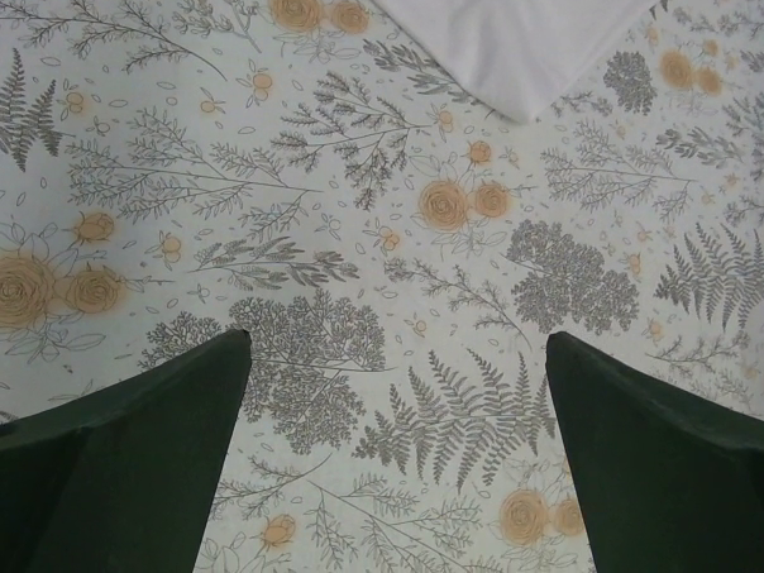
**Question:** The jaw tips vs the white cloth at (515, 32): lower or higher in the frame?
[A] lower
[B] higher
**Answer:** A

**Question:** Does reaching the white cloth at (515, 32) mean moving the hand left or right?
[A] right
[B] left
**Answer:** A

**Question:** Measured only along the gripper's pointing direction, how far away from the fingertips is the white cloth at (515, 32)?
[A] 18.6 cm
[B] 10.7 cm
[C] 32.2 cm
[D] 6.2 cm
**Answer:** C

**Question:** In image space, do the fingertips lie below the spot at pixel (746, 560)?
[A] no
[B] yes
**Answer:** A

